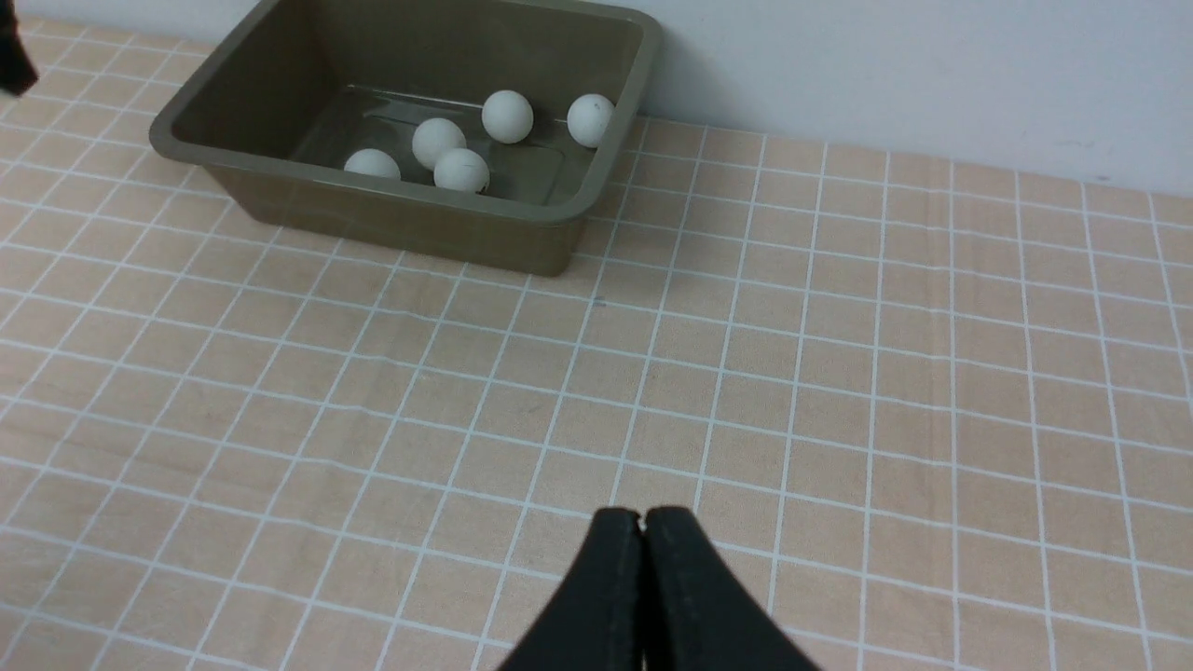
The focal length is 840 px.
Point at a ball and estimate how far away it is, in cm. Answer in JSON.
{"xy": [507, 115], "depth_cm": 64.4}
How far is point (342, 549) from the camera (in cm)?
47.1
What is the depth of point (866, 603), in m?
0.449
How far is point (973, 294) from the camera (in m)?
0.575
